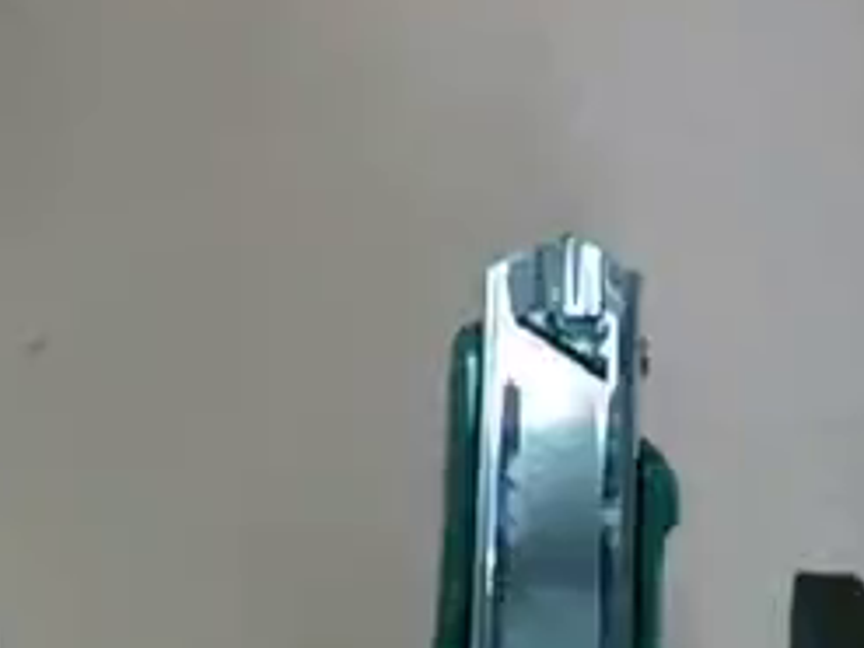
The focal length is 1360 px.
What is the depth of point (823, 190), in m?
0.537
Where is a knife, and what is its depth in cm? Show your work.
Location: (554, 551)
Edge pixels: (440, 604), (660, 611)
Size in pixels = √((660 − 440)² + (611 − 604)²) = 220 px
Actual size ≈ 3.1 cm
Distance = focal length × actual size ÷ size in pixels = 1360 × 3.1 ÷ 220 = 19.2 cm
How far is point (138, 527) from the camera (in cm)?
59.9
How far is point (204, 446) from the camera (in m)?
0.582
